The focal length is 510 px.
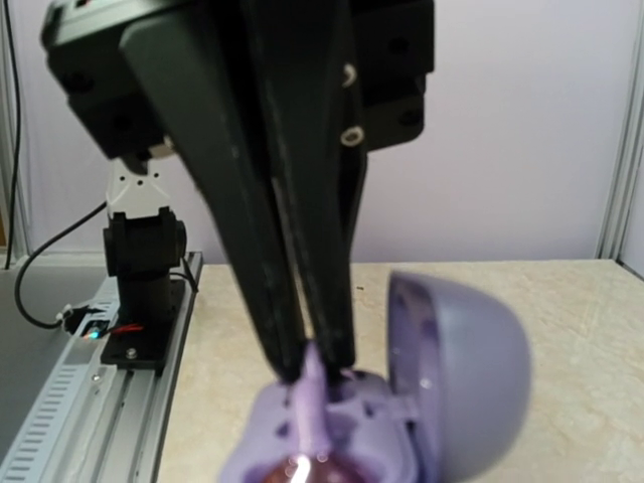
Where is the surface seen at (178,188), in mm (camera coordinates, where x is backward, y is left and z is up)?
(-773, 213, 82)

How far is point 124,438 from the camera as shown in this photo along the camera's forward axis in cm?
41.4

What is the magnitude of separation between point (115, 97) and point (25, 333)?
0.543m

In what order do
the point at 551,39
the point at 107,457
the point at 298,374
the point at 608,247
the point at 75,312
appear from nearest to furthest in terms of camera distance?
the point at 298,374
the point at 107,457
the point at 75,312
the point at 551,39
the point at 608,247

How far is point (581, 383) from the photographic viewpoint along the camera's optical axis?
0.505 m

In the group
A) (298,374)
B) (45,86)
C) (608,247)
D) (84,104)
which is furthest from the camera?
(608,247)

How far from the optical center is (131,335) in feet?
1.799

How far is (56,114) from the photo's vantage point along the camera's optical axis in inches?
27.89

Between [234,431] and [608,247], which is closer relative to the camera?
[234,431]

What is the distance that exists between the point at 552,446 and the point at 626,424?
93mm

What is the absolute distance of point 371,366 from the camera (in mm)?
533

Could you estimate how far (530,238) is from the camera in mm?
873

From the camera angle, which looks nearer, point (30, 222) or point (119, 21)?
point (119, 21)

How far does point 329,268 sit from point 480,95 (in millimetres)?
759

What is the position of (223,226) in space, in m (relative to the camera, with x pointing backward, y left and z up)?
(-0.095, 0.017, 0.003)

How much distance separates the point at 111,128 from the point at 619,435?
500 millimetres

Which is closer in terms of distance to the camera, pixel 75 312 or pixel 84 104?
pixel 84 104

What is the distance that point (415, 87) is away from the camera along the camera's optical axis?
0.145m

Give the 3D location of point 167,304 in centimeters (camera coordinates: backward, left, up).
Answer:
(-59.0, 17.6, -7.4)

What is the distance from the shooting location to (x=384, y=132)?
15.4 cm

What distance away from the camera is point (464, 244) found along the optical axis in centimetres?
86.0

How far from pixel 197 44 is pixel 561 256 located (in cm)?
93.1

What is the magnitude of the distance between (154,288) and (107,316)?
9.5 cm
